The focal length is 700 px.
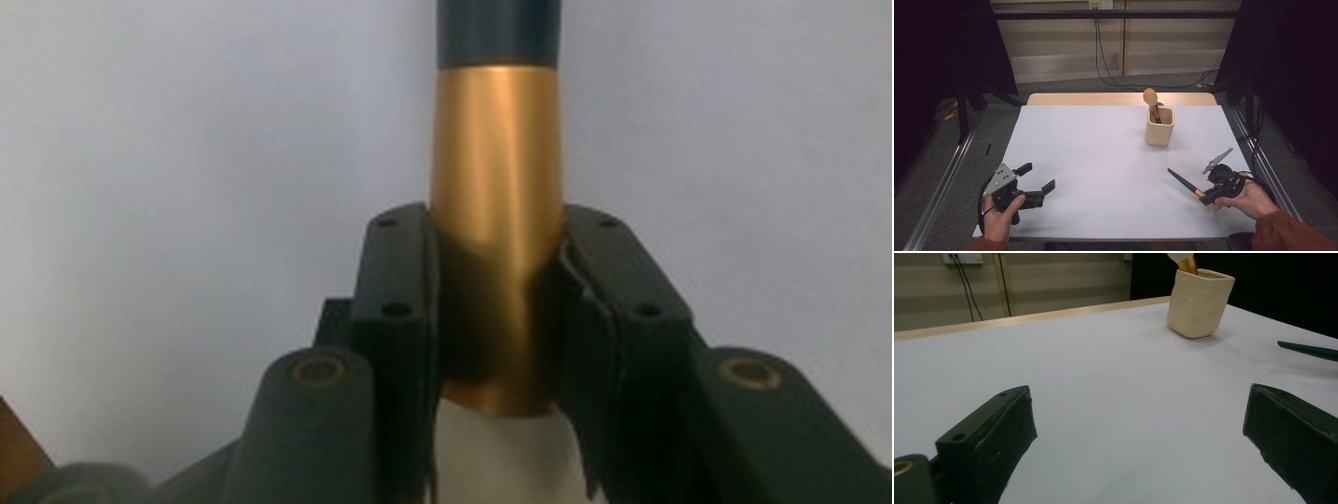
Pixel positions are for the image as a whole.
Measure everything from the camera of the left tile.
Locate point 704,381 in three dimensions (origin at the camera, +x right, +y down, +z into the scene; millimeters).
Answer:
(24, 12, 66)

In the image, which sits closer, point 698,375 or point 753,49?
point 698,375

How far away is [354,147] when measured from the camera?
0.429 ft

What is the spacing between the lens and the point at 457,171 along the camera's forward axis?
8.0 centimetres

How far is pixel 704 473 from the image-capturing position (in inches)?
2.60

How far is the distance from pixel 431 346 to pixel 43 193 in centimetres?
10.9

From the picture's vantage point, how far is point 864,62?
119mm

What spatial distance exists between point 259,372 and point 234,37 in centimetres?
6.6

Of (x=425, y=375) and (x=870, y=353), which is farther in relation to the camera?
(x=870, y=353)

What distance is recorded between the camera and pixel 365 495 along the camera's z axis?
0.052 m

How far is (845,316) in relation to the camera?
0.404 ft

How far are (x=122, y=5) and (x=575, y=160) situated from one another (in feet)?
0.309

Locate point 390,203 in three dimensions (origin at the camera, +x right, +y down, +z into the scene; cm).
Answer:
(-1.1, -0.9, 13.1)

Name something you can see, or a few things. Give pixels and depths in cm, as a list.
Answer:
- brush [494, 234]: 8.0 cm

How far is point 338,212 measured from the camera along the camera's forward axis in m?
0.132

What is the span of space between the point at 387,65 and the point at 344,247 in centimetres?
3.5

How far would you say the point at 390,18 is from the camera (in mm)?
128

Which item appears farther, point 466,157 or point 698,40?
point 698,40
